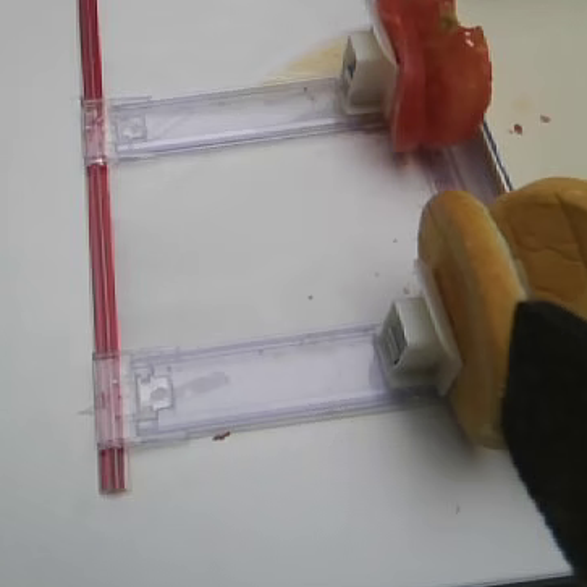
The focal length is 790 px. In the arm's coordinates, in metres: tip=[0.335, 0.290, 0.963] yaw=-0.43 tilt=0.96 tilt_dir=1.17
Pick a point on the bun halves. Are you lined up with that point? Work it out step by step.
Bun halves: at (563, 274)
Where the gripper would land, going straight down: (226, 564)
Error right in the image ≈ 0.121 m
Error up in the image ≈ 0.081 m
Image right, in the arm's axes = (cos(yaw), sin(yaw)) = (cos(-0.43), sin(-0.43)) = (0.909, -0.417)
Image up, in the arm's axes = (-sin(yaw), cos(yaw)) = (0.417, 0.909)
Move = error right × image right + error up × image up = 0.121 × (0.909, -0.417) + 0.081 × (0.417, 0.909) = (0.144, 0.023) m
New position = tip + move = (0.335, 0.290) + (0.144, 0.023) = (0.479, 0.313) m
Length of the move = √(0.144² + 0.023²) = 0.146 m
Lined up (within 0.02 m)? 0.146 ≥ 0.02, so no
